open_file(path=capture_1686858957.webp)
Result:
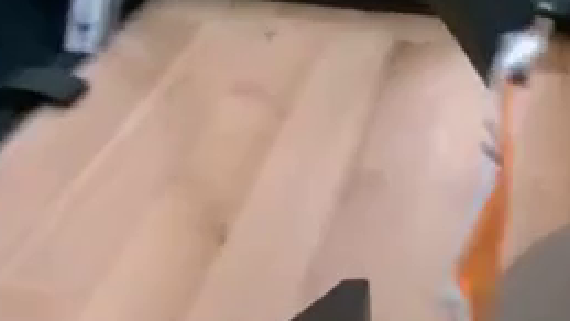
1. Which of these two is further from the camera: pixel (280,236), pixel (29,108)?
pixel (29,108)
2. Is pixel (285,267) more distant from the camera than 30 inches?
no
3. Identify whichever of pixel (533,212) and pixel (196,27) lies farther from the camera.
pixel (196,27)
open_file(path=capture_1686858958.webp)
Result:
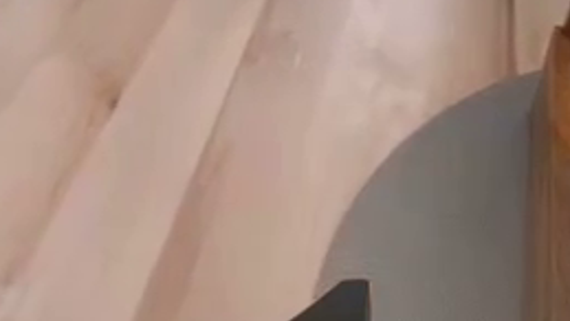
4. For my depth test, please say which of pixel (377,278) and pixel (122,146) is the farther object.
pixel (122,146)
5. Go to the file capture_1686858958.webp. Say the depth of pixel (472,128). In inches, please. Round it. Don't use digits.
thirteen inches
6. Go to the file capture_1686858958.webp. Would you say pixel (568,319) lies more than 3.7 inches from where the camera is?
yes
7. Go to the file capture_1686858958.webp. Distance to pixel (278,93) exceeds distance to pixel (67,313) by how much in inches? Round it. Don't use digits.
three inches
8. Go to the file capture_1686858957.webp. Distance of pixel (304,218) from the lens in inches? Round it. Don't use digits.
fifteen inches
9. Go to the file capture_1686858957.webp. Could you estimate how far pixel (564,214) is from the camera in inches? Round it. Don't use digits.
fourteen inches
